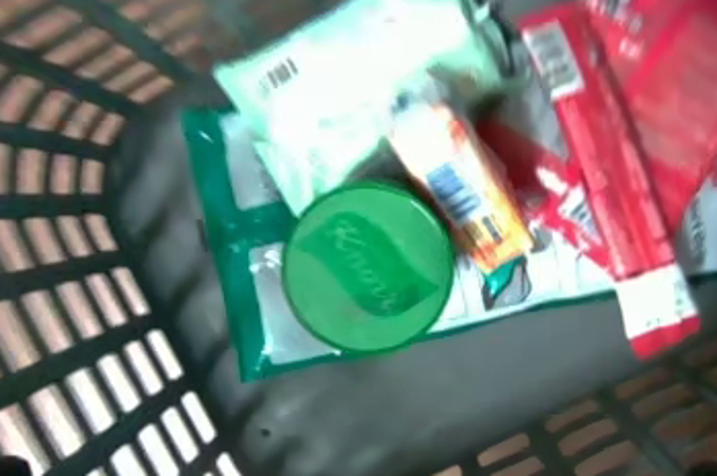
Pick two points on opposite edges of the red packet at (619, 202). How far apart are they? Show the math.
True size ~ 15.4 cm
Edge pixels: (552, 10), (669, 345)
Size in the image = sqrt((669 - 552)**2 + (345 - 10)**2) = 355 px
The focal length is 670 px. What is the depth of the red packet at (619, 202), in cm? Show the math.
Depth = focal length * true size / size in the image = 670 * 15.4 / 355 = 29.1 cm
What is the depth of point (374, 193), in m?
0.25
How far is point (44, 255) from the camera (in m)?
0.27
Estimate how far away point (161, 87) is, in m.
0.32
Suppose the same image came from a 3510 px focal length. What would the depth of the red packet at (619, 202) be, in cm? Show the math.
Depth = focal length * true size / size in the image = 3510 * 15.4 / 355 = 152.3 cm
